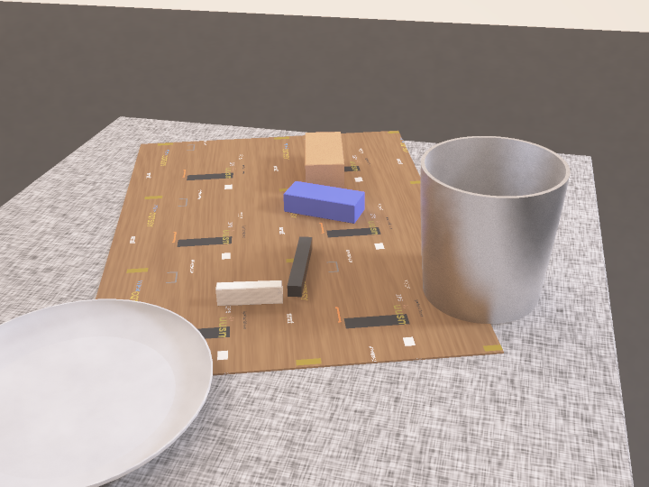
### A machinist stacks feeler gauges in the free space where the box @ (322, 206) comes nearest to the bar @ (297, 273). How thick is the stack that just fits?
roughly 0.068 m

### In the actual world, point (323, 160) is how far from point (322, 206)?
roughly 0.081 m

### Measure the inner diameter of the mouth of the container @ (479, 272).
roughly 0.132 m

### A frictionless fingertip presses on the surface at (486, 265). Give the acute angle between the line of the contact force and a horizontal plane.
roughly 4 degrees

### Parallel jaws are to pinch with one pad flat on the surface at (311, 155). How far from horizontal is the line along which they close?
roughly 90 degrees

